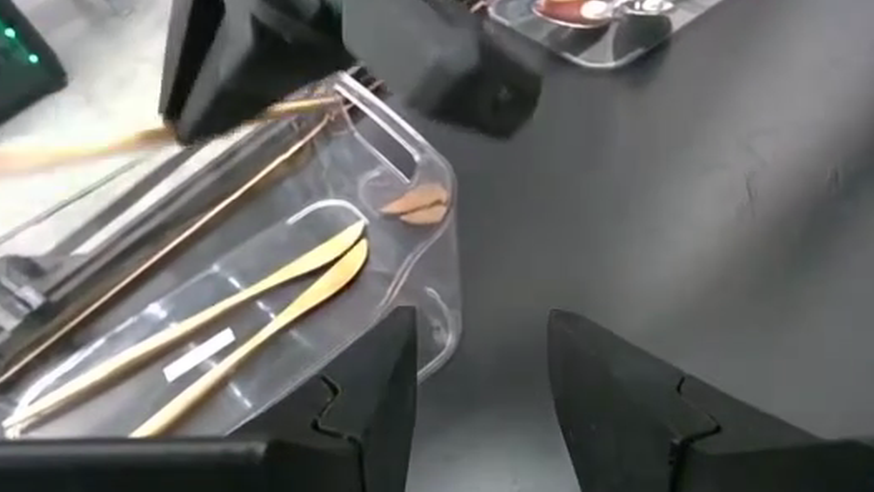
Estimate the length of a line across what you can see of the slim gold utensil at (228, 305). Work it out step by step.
True size ≈ 22.4 cm
Endpoints: (7, 428), (363, 231)
Apparent size = √((363 - 7)² + (428 - 231)²) = 407 px
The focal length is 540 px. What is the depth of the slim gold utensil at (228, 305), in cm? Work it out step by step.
Distance = focal length × true size / apparent size = 540 × 22.4 / 407 = 29.7 cm
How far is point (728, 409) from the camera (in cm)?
6.5
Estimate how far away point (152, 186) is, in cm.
37.2
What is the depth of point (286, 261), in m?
0.331
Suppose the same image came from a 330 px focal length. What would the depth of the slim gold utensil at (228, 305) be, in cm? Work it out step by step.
Distance = focal length × true size / apparent size = 330 × 22.4 / 407 = 18.2 cm
